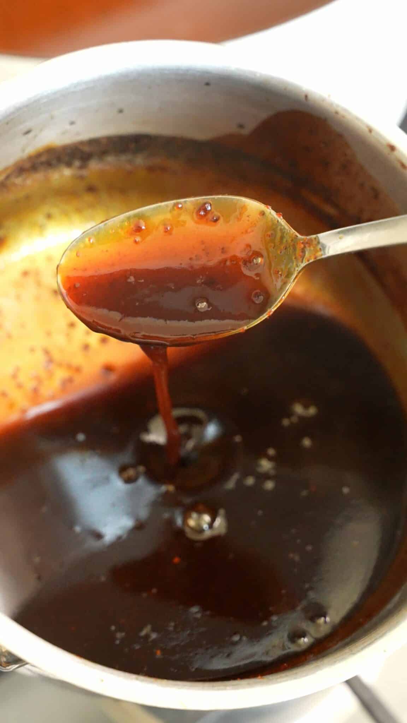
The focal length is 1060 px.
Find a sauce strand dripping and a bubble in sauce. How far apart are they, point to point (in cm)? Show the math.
Sauce strand dripping: at (164, 399), depth ≈ 29.9 cm
Bubble in sauce: at (204, 522), depth ≈ 29.9 cm
Offset across the image ≈ 3.6 cm
Depth offset = 29.9 - 29.9 = 0.0 cm
Total distance = √(offset across the image² + depth offset²) = √(3.6² + 0.0²) = 3.6 cm
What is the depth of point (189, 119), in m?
0.311
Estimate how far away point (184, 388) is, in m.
0.328
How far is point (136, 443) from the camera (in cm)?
31.8
